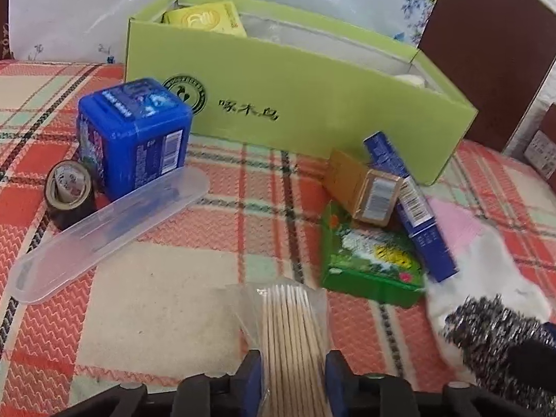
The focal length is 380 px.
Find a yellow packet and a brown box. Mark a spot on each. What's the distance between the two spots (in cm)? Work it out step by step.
Yellow packet: pixel (216, 17), depth ~ 28.5 cm
Brown box: pixel (362, 189), depth ~ 21.7 cm
Offset across the image ~ 20.8 cm
Depth offset = 28.5 - 21.7 = 6.8 cm
Straight-line distance = sqrt(offset across the image**2 + depth offset**2) = sqrt(20.8**2 + 6.8**2) = 21.9 cm
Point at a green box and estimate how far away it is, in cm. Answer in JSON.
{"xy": [319, 91], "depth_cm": 26.0}
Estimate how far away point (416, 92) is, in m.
0.260
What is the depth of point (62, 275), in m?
0.170
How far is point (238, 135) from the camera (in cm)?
28.6
